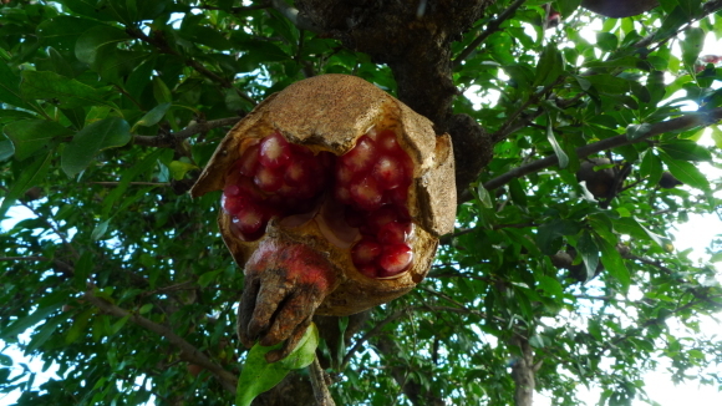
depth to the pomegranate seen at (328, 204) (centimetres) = 25.9
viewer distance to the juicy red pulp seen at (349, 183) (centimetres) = 24.5
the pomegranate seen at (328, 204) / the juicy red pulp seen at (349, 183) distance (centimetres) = 1.8
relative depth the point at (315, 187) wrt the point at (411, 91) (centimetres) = -8.9
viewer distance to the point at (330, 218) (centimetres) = 25.9
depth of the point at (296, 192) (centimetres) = 25.4
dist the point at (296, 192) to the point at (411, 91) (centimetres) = 11.7
